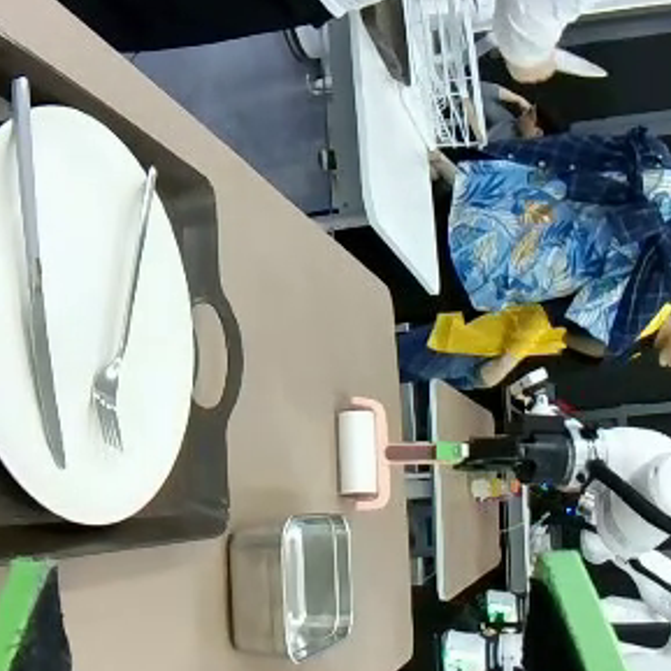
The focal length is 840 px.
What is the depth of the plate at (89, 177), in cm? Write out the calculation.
True span ≈ 24.8 cm
Edges: (51, 109), (91, 522)
Span in the image = √((91 - 51)² + (522 - 109)²) = 415 px
Distance = focal length · true span / span in the image = 840 · 24.8 / 415 = 50.2 cm
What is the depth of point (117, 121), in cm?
54.2
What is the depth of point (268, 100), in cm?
283.7
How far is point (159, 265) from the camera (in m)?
0.591
